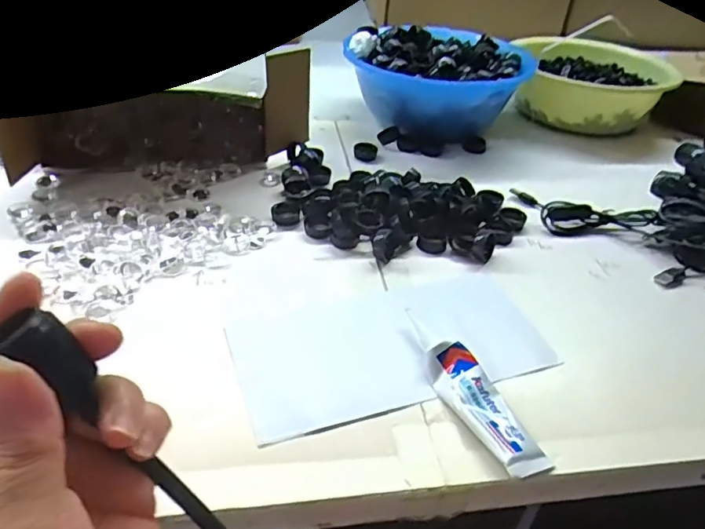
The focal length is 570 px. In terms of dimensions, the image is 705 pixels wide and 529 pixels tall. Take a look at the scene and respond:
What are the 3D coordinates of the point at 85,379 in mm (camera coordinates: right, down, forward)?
(-91, 39, 196)

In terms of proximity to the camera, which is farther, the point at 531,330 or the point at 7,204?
the point at 7,204

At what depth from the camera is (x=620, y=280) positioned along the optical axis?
0.54 m

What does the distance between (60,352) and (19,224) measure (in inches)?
16.01

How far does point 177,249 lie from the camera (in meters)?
0.51

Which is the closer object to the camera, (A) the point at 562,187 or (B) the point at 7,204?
(B) the point at 7,204

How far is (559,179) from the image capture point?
0.69 m

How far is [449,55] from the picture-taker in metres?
0.75

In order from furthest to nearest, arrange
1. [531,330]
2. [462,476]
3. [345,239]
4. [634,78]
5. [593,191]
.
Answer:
[634,78] > [593,191] > [345,239] > [531,330] > [462,476]

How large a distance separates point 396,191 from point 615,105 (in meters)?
0.37

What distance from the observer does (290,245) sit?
53.8cm

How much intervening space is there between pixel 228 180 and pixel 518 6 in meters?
0.79

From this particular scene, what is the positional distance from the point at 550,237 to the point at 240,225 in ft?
1.01

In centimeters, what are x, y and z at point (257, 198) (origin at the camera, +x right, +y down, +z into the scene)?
(-9.9, -6.8, 59.8)

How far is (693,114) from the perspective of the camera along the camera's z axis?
82.9 cm

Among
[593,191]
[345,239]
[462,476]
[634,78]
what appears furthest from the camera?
[634,78]

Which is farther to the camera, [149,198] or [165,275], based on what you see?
[149,198]

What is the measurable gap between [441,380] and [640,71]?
64.8 cm

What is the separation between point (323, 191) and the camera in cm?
60.2

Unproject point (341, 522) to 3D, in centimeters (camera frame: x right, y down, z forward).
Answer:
(-0.7, 15.8, 35.2)

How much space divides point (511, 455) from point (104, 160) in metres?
0.52

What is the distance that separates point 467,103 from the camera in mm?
686

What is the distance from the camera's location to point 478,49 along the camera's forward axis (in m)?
0.78
